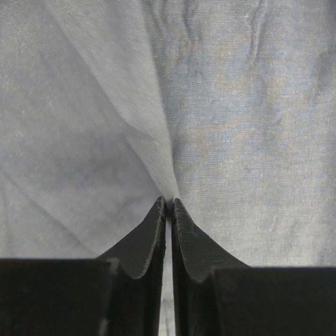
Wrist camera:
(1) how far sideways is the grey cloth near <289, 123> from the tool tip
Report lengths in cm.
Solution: 7.3 centimetres right.
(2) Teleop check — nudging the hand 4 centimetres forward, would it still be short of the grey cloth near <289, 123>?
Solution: Yes.
